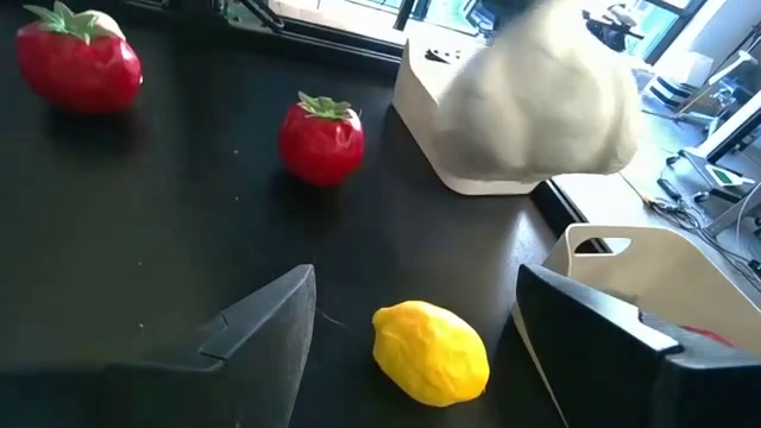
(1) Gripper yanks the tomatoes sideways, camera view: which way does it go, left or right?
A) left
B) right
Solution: B) right
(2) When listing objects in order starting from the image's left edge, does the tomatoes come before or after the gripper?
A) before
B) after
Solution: A) before
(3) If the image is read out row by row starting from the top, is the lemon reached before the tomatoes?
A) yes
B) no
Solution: B) no
